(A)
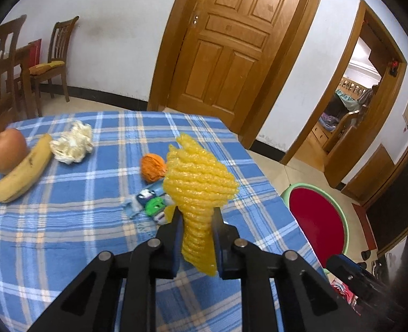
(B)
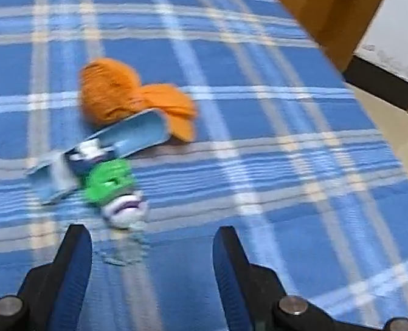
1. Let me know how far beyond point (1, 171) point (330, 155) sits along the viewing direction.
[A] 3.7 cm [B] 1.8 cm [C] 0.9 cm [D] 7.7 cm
D
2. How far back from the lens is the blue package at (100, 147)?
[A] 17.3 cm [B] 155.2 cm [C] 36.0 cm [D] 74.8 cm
A
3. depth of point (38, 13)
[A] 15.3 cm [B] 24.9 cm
B
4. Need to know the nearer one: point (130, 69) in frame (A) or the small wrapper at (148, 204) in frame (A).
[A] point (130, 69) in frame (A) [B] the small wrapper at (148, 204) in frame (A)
B
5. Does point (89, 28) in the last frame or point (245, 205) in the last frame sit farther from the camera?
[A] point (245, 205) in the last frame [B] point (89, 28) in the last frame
B
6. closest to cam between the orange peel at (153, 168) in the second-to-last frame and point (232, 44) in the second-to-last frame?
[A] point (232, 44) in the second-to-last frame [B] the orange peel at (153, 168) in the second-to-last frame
B
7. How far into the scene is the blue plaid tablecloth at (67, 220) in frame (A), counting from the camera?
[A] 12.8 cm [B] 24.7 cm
A
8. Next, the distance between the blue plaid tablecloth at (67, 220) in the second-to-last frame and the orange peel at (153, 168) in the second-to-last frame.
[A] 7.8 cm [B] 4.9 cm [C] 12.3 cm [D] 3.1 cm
C
